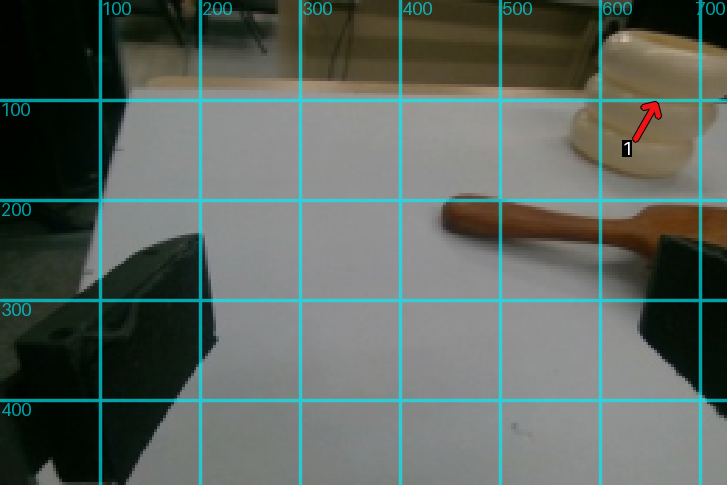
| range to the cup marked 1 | 0.340 m |
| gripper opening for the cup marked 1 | 0.100 m |
